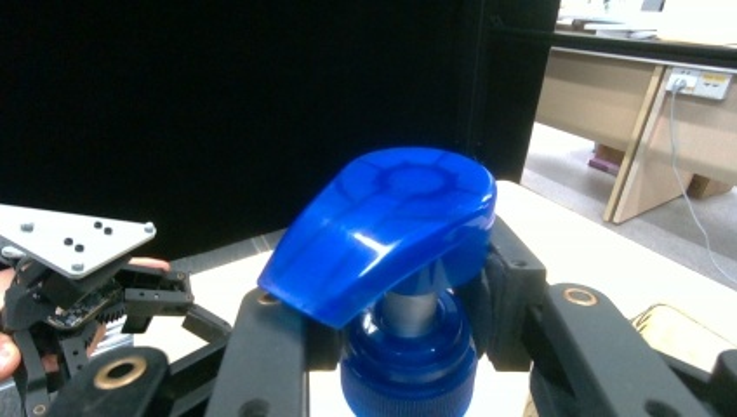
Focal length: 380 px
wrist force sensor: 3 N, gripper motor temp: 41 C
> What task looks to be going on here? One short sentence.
The gripper seems to be grasping a pump dispenser by its top.
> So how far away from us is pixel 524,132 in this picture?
135 centimetres
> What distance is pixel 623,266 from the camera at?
46 centimetres
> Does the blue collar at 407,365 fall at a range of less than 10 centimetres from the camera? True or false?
True
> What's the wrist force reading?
3 N
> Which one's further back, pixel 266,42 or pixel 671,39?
Pixel 671,39
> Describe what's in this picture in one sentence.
A shiny blue pump-style dispenser top is right in front of the camera between dark gripper fingers, with a light tabletop, a black panel, a second gripper-like device at left and a wooden desk in the background.
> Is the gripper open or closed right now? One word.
Closed
